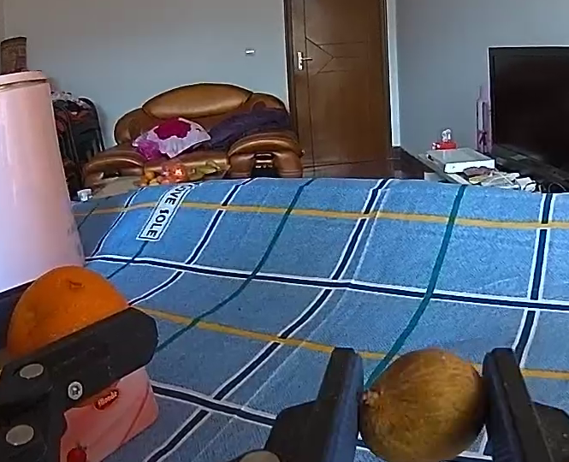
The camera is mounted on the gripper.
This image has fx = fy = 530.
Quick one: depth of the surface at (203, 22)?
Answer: 413.1 cm
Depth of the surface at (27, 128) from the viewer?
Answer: 47.6 cm
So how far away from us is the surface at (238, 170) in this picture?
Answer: 334.8 cm
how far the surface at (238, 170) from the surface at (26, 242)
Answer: 288.6 cm
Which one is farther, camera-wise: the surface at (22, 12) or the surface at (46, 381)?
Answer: the surface at (22, 12)
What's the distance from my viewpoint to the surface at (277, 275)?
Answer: 44.7 cm
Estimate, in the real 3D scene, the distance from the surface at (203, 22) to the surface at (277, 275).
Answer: 414.1 cm
